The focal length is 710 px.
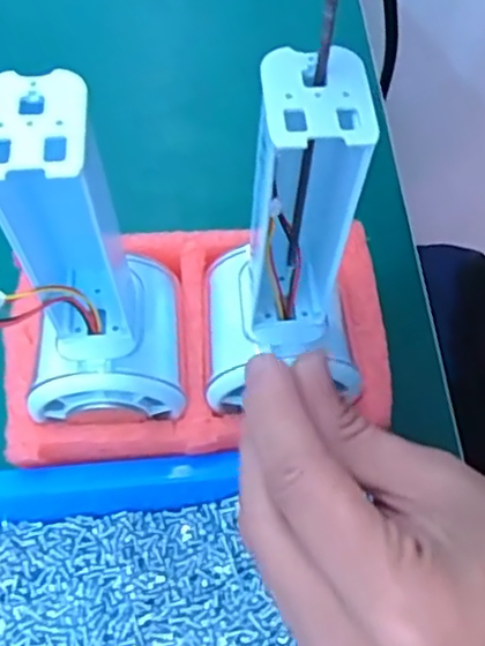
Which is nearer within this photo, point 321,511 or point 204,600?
point 321,511

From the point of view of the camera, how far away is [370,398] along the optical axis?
263mm

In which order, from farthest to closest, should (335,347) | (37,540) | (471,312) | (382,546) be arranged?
1. (471,312)
2. (37,540)
3. (335,347)
4. (382,546)

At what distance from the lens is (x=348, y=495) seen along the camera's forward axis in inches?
6.62

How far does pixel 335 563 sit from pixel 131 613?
5.02 inches

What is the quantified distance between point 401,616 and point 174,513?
0.138 metres

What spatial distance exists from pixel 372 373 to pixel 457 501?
8.8 cm

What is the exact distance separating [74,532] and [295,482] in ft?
0.449

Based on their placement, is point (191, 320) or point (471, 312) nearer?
point (191, 320)

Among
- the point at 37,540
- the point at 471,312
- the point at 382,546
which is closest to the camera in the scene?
the point at 382,546

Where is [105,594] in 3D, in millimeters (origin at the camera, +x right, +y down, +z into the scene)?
(-51, 101, 265)

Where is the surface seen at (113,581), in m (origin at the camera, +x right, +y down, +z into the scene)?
(-0.048, 0.097, 0.267)

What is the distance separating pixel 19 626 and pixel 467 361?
0.926 feet

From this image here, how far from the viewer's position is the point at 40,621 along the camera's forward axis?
0.856 ft

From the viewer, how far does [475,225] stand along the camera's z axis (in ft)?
2.286

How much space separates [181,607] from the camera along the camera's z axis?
0.857 feet

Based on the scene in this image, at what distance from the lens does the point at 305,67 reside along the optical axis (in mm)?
174

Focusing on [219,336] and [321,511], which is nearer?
[321,511]

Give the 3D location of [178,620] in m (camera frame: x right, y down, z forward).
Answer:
(-0.023, 0.108, 0.259)

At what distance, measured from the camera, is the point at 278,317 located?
0.810ft

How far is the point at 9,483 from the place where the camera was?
0.263 meters

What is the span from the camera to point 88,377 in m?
0.238
